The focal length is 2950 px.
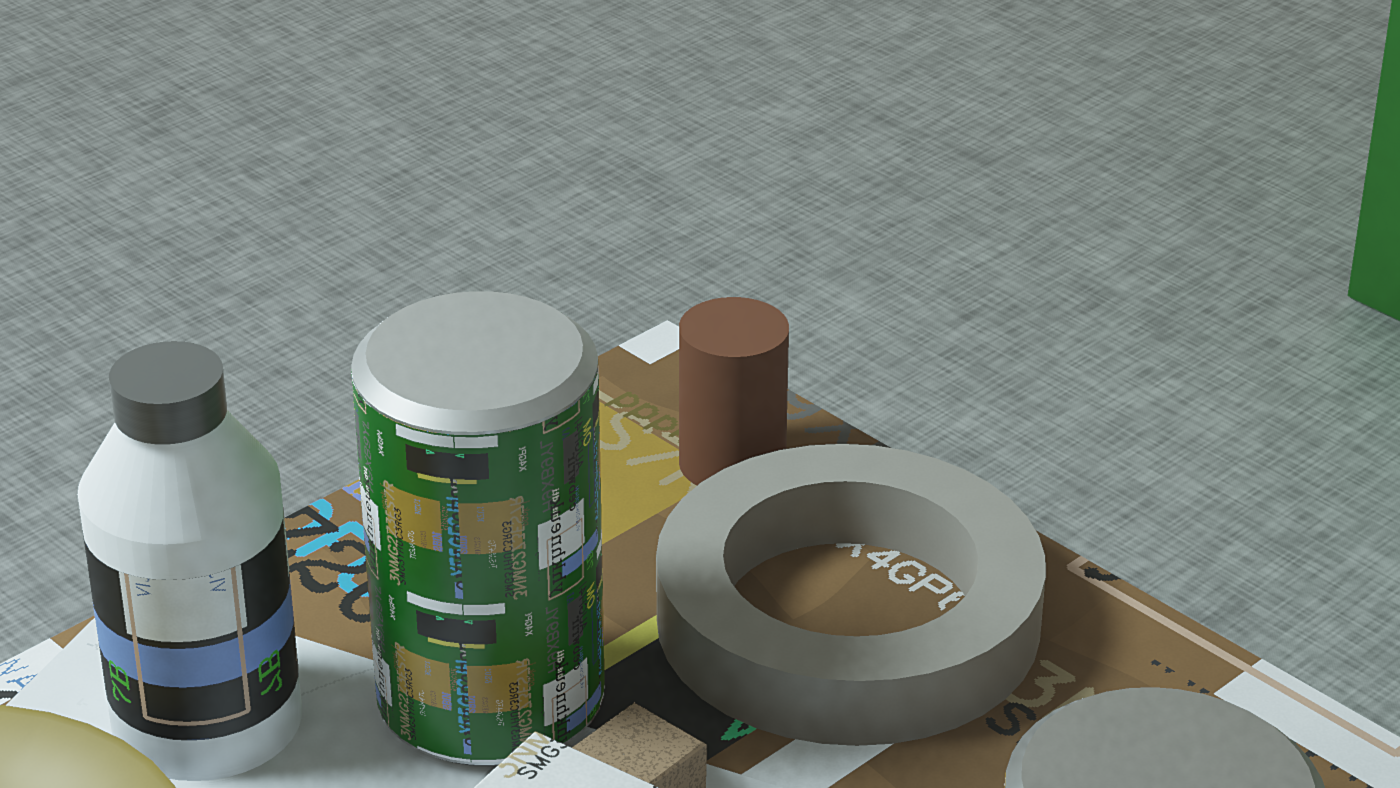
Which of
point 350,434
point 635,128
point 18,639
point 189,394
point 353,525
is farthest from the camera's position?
point 635,128

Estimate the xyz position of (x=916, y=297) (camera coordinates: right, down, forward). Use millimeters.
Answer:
(177, -79, 2411)

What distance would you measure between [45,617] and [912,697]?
4.368 ft

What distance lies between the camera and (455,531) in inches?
30.77

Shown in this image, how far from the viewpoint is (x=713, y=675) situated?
851mm

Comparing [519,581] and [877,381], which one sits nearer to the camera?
[519,581]

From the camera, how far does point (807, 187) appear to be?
255.8 centimetres

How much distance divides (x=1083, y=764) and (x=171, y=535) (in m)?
0.25

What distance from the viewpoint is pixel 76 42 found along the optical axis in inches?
109.34

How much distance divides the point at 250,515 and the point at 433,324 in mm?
71

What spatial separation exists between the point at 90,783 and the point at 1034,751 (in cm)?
25.7

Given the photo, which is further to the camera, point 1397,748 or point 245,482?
point 1397,748

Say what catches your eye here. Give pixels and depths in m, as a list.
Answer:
- bottle [189, 571]: 0.786 m
- can [481, 523]: 0.780 m

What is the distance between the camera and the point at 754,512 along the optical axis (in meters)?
0.90

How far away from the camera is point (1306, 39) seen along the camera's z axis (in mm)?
2790

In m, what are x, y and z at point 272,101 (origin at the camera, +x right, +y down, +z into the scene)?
(-0.389, -0.266, 2.683)

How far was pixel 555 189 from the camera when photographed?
8.377 feet

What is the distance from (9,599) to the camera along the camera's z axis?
207.8 cm
